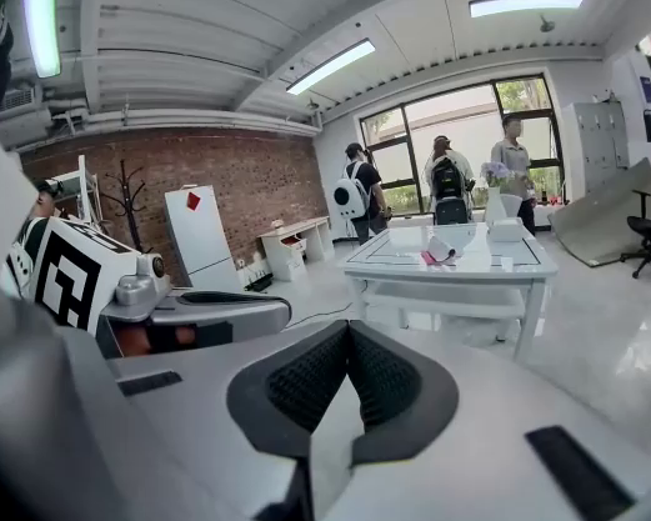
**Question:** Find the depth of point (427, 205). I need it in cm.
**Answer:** 314.2 centimeters

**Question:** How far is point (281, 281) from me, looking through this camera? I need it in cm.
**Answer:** 300.7 centimeters

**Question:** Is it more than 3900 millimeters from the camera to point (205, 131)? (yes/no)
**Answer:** no

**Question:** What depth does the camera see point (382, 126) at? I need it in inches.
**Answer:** 120.2 inches

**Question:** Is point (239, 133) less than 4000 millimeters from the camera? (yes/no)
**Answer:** yes

